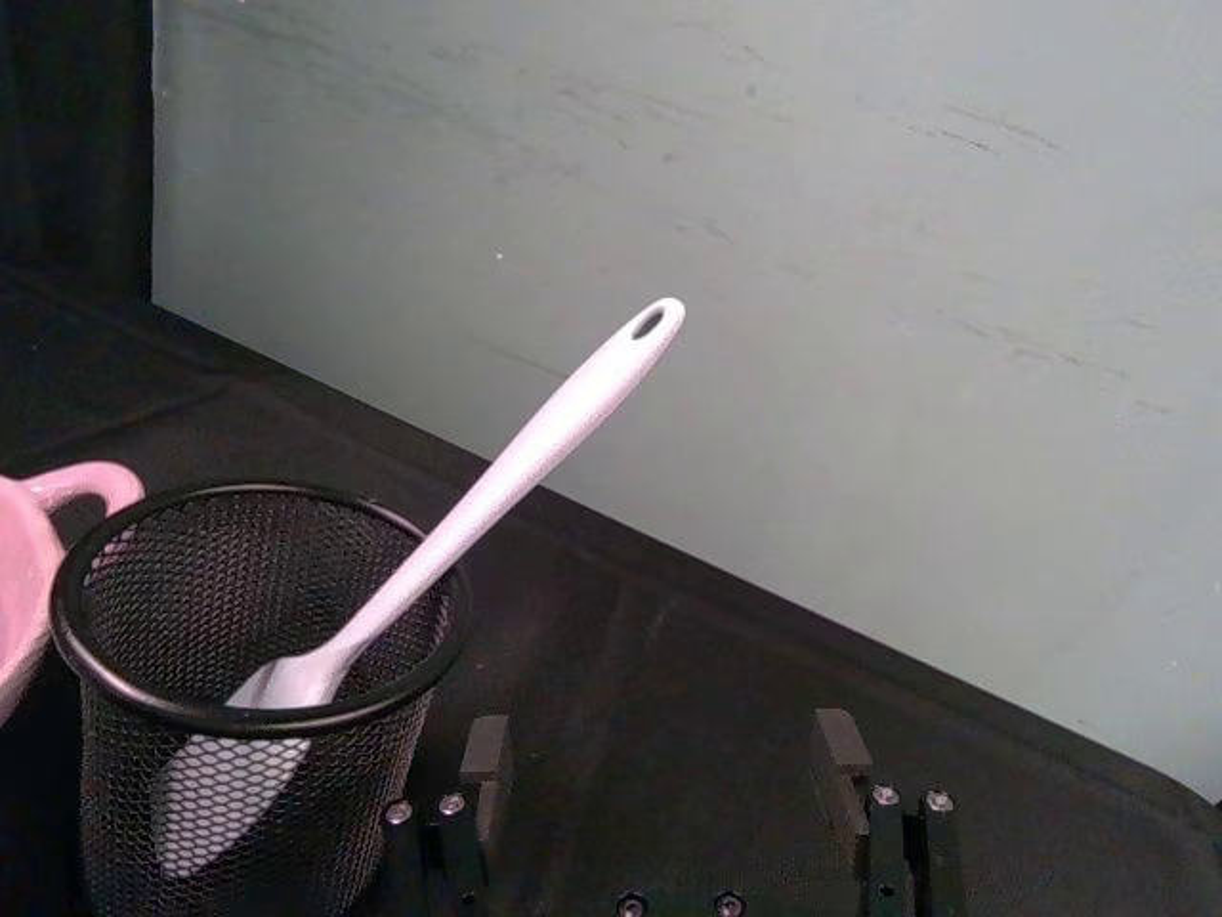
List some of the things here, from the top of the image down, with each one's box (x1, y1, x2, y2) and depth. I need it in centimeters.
1. white spatula: [153, 298, 685, 879]; 15.4 cm
2. black mesh pen holder: [52, 483, 470, 917]; 19.8 cm

